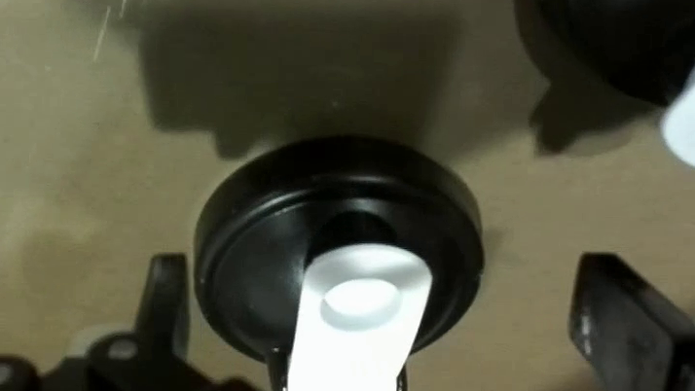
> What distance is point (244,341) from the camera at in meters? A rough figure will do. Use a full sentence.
Along the camera's viewing axis, point (244,341) is 0.24 m out.
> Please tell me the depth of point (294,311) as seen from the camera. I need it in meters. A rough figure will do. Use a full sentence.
The photo places point (294,311) at a depth of 0.23 m.
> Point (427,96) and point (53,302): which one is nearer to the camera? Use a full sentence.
For point (427,96) versus point (53,302), closer to the camera is point (427,96).
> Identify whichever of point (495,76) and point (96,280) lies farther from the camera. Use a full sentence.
Given point (495,76) and point (96,280), the farther one from the lens is point (96,280).
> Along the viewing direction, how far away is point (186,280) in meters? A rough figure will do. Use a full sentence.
Point (186,280) is at a depth of 0.14 m.
